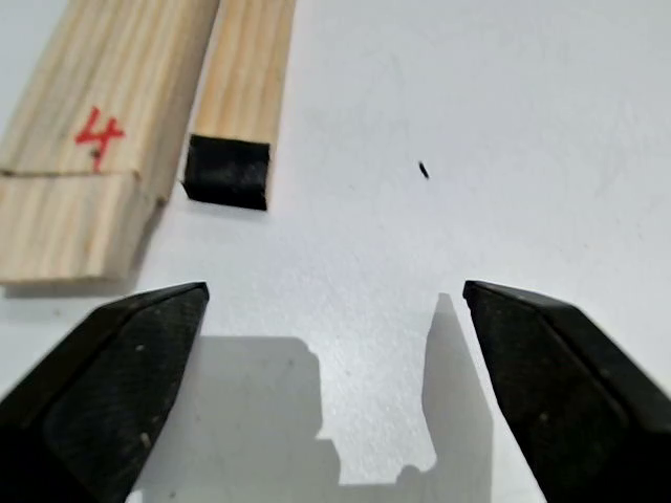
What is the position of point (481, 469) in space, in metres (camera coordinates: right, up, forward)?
(0.046, -0.063, 0.101)

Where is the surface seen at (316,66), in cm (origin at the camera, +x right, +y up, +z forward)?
(-0.9, 9.3, 14.6)

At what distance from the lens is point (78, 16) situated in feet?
0.413

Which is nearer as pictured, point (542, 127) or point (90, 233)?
point (90, 233)

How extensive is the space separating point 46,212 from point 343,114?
0.376 feet

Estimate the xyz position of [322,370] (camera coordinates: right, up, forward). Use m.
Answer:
(-0.004, -0.034, 0.107)

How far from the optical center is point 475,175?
0.138 metres

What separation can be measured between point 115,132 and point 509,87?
171 millimetres

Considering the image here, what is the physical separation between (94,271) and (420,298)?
0.351 ft

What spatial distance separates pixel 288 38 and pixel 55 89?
96 mm

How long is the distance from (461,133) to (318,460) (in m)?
0.143

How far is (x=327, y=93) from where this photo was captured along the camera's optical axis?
5.61 inches

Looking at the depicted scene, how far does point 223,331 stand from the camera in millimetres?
108

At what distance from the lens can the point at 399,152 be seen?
0.451ft

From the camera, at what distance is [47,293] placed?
0.108m

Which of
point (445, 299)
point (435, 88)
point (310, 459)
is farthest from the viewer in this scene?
point (435, 88)

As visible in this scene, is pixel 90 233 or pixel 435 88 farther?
pixel 435 88

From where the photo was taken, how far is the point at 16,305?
106 millimetres

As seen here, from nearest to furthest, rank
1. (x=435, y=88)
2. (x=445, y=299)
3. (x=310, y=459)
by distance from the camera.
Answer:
1. (x=310, y=459)
2. (x=445, y=299)
3. (x=435, y=88)

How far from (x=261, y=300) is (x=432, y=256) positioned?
0.067 metres

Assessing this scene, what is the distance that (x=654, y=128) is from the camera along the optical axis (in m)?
0.157

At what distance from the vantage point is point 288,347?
10.9 cm

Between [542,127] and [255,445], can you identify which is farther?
[542,127]
